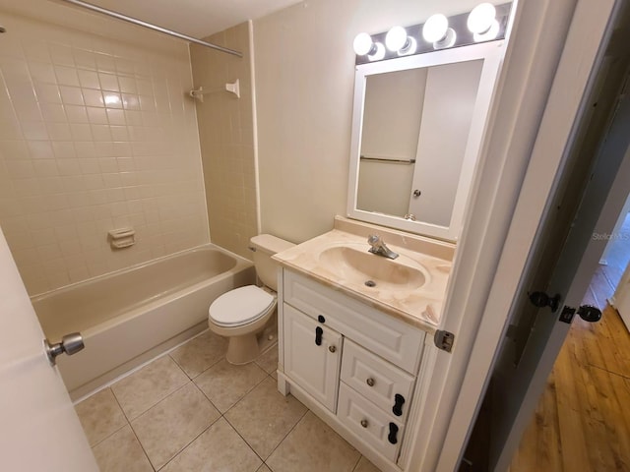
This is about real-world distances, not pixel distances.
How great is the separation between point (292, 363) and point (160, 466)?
0.71 metres

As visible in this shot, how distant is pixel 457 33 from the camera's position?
1.04 meters

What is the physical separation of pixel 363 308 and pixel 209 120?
2.01m

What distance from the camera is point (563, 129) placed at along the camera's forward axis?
0.42 m

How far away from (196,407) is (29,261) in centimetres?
148

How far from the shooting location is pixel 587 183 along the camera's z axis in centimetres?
78

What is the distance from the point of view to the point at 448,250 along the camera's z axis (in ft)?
3.95

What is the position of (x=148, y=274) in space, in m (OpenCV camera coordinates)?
(-1.44, 0.34, 2.26)

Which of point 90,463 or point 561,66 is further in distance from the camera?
point 90,463

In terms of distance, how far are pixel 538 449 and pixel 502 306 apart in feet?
4.31

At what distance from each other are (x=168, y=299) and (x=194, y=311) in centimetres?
22

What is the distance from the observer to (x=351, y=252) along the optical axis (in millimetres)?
1360

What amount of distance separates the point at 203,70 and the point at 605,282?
4387mm

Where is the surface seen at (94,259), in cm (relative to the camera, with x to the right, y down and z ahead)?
(-167, 18, 199)

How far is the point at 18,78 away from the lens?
151 cm

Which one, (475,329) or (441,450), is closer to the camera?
(475,329)

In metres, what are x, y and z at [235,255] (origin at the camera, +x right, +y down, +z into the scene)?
(-0.73, 0.18, 2.40)

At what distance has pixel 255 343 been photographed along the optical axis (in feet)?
5.86

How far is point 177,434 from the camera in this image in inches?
51.4

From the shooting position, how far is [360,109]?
52.9 inches

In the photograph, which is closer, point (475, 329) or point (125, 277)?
point (475, 329)

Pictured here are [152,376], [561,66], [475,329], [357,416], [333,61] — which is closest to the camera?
[561,66]

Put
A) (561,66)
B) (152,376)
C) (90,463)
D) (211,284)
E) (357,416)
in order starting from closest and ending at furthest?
(561,66), (90,463), (357,416), (152,376), (211,284)
